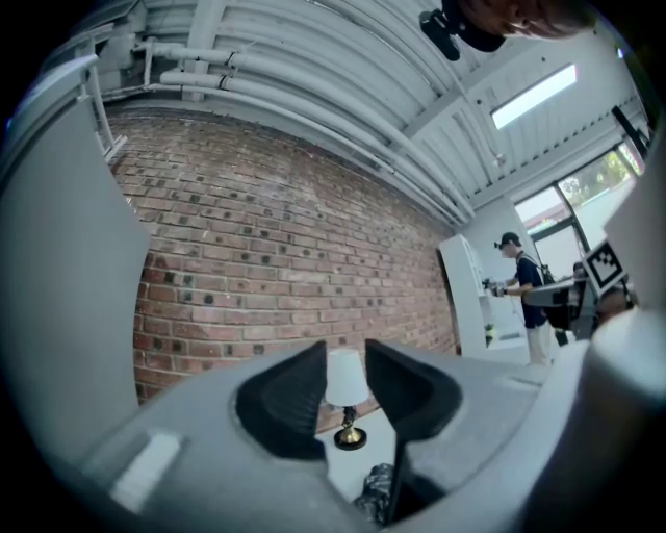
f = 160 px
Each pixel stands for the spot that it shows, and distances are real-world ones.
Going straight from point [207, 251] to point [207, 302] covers 0.192 metres.
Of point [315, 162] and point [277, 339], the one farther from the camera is point [315, 162].
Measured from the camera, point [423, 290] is 1.175 metres away.
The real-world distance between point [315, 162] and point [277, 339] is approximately 1.094 metres.
